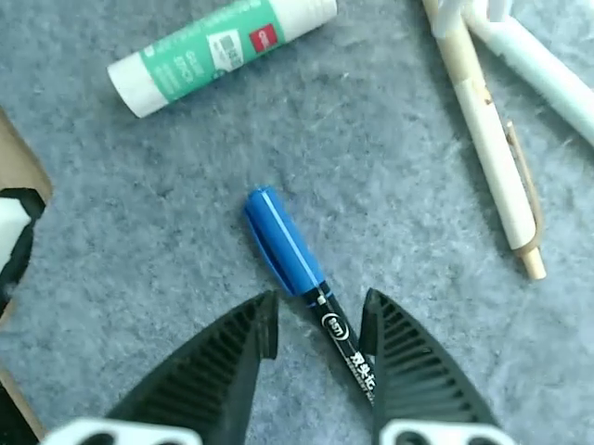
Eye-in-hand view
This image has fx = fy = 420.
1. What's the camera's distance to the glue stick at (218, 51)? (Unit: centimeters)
Approx. 14.0 cm.
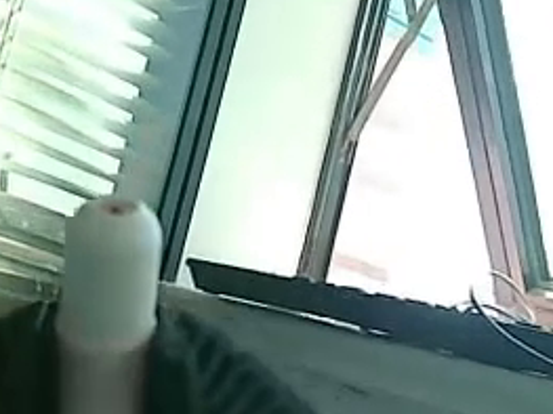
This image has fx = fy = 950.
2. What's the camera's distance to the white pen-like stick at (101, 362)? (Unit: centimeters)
Approx. 12.2 cm.
